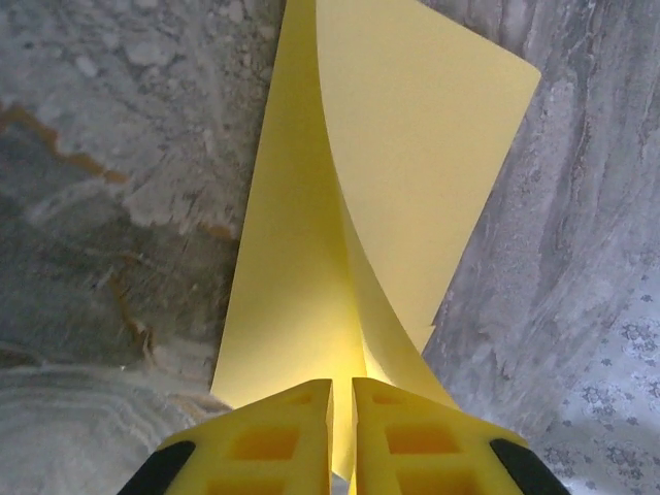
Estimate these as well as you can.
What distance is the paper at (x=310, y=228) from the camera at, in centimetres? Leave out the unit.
9.8
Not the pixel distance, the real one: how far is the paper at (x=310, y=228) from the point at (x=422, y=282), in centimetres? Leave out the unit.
6.7
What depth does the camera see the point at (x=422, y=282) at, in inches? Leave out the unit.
5.9
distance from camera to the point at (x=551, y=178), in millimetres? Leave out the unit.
191
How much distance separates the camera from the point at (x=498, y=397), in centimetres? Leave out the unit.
31.1
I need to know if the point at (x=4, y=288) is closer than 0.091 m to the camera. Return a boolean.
true
